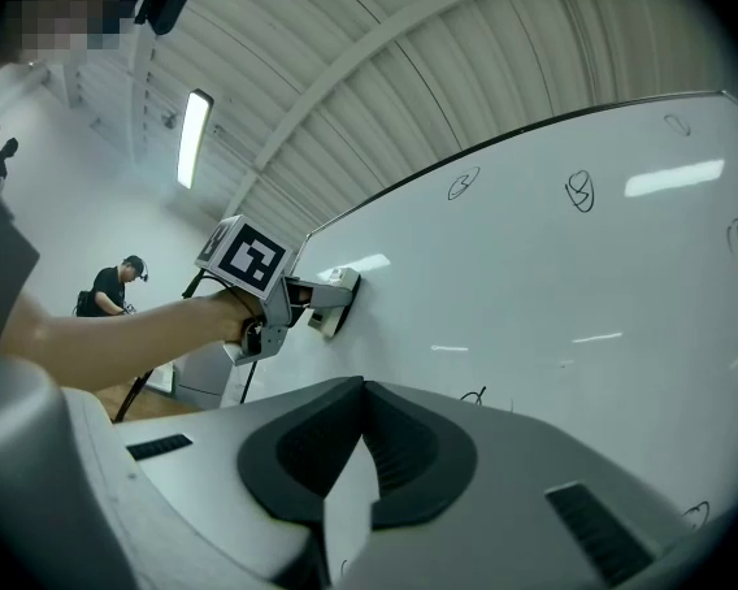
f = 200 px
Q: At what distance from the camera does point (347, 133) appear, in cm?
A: 115.5
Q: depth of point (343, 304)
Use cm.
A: 28.0
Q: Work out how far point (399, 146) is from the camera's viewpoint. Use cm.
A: 119.1
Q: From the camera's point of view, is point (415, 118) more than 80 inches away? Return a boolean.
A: False
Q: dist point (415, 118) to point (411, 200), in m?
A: 1.201
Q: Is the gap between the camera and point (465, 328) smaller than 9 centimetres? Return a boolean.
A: False
